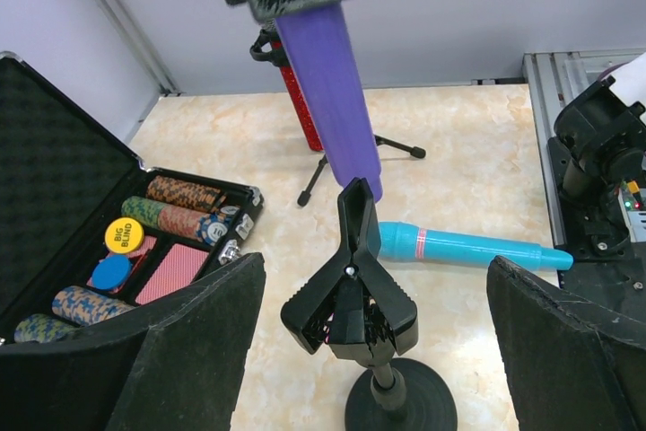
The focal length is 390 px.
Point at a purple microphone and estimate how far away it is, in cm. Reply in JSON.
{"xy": [313, 33], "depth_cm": 17.9}
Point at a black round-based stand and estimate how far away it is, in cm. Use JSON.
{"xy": [430, 413], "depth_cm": 37.5}
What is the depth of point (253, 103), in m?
0.723
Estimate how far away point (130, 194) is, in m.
0.573
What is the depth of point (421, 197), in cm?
54.0
